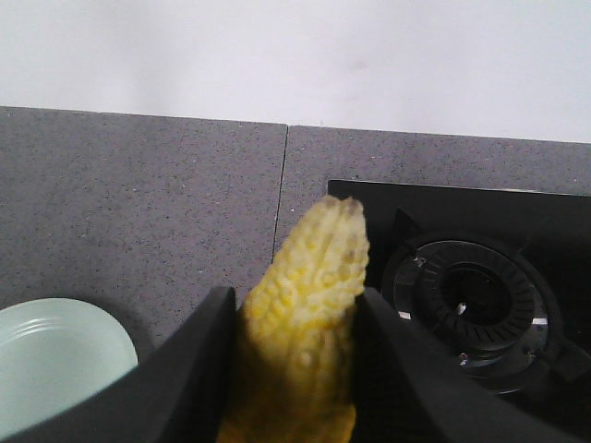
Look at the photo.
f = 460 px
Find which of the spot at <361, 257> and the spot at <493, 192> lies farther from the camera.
The spot at <493, 192>
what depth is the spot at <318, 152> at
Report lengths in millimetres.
About 627 millimetres
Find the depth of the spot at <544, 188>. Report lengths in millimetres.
About 597 millimetres
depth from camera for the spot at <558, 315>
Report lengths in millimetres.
About 460 millimetres
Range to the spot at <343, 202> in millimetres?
About 121 millimetres
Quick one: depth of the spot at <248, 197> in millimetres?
About 575 millimetres
